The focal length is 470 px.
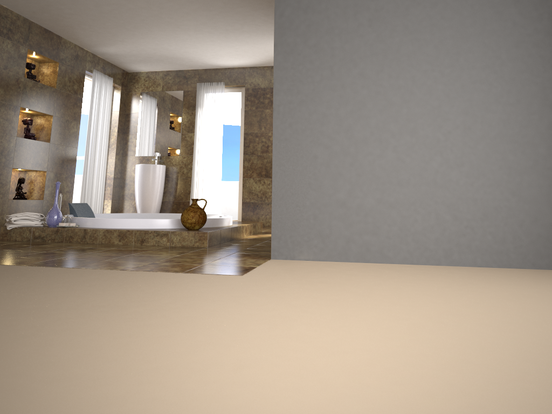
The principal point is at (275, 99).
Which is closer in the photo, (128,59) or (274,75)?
(274,75)

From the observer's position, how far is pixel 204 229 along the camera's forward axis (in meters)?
4.22

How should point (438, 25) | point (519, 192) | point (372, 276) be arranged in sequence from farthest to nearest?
point (438, 25) → point (519, 192) → point (372, 276)

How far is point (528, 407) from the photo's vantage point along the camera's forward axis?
0.91 meters

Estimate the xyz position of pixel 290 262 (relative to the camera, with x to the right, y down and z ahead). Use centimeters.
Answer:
(9, 104, 299)

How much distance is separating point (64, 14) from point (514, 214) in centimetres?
504

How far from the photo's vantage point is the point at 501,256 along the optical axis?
287cm

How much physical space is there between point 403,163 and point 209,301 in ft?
5.67

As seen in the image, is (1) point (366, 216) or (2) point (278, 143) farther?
(2) point (278, 143)

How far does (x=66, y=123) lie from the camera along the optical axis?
629cm

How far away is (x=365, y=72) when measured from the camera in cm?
328

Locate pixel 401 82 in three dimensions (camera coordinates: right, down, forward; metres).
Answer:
(0.86, -0.12, 3.21)

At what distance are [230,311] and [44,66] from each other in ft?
18.2

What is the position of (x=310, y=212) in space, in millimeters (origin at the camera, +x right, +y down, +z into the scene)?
(232, 759, 3152)

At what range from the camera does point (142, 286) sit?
212 cm

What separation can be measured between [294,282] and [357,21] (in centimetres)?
189

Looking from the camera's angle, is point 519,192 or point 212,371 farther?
point 519,192

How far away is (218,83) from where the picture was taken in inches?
299

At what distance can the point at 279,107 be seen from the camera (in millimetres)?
3350

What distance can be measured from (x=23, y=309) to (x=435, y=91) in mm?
2603

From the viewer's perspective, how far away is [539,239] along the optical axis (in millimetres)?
2847

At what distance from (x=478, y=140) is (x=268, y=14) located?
120 inches

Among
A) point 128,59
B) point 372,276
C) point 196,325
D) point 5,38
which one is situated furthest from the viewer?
point 128,59
